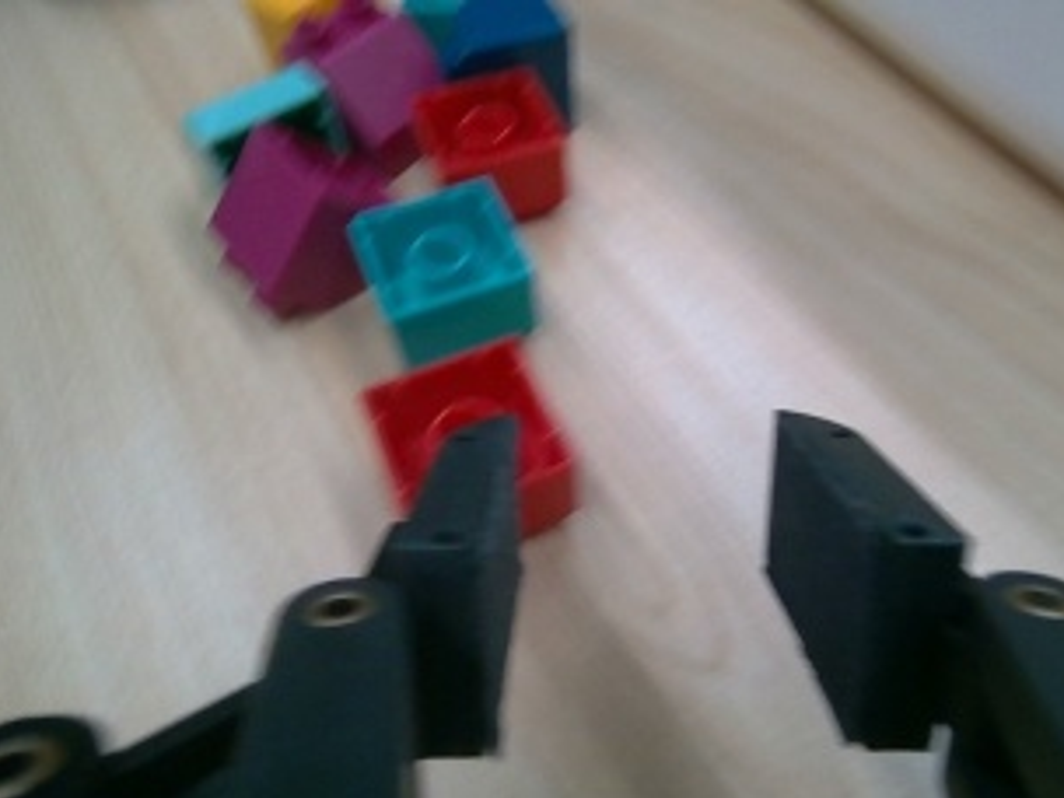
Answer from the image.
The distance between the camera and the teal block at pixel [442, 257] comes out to 17.0 centimetres.
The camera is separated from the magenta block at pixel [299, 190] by 16.6 centimetres.
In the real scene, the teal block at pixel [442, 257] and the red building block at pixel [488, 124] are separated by 4.5 centimetres, point to point.
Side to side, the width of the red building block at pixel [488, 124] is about 3.3 centimetres.
